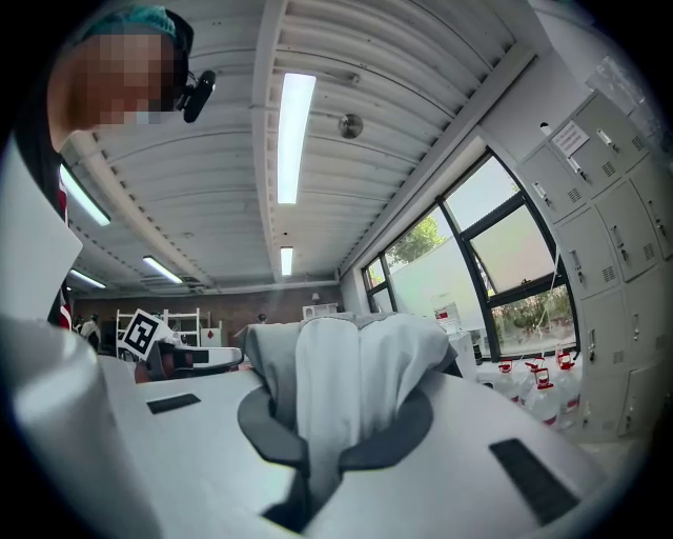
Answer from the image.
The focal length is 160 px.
In three-dimensional space, how far apart are pixel (352, 259) and pixel (207, 228)? Reply in plain English.
Best guess: 343 cm.
In three-dimensional space, how far apart are pixel (326, 197) and pixel (346, 197)? Reply in plain English.
Best guess: 32 cm.
In three-dimensional space, how far apart are pixel (355, 295) and pixel (277, 160)? Reply in plain English.
Best guess: 395 cm.
Which one is closer to the lens, pixel (207, 228) or pixel (352, 259), in this image? Reply in plain English.
Should be pixel (207, 228).
